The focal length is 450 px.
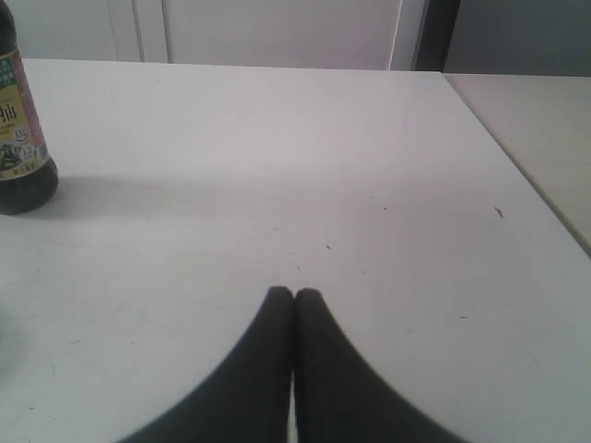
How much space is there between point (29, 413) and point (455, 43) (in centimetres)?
106.8

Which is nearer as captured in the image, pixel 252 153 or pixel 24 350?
pixel 24 350

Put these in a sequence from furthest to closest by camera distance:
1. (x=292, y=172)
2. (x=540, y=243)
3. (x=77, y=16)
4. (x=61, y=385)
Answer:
(x=77, y=16)
(x=292, y=172)
(x=540, y=243)
(x=61, y=385)

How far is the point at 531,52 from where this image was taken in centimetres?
100.8

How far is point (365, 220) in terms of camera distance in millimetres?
412

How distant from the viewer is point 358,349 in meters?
0.31

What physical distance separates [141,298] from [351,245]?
0.17m

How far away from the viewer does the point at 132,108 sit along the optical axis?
0.56 m

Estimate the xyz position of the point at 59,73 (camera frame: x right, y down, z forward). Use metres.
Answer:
(-0.329, -0.207, 0.633)

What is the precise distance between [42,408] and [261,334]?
0.777ft

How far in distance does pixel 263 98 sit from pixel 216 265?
1.044ft

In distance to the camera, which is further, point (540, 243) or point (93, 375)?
point (540, 243)

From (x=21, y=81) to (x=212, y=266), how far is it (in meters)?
0.20

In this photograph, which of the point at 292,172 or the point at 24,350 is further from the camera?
the point at 292,172

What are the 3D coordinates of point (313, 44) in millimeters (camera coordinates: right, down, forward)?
(46, -442, 1127)

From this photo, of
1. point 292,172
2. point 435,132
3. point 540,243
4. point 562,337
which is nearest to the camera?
point 562,337

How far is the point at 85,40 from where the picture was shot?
3.629 ft

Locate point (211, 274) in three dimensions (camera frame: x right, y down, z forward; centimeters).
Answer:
(-6.5, 4.0, 35.2)

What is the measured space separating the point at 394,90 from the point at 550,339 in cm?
42.5

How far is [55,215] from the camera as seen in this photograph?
396 mm

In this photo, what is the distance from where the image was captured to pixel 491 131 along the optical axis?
568 mm

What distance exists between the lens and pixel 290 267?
36.1 cm

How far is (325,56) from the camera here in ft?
3.76
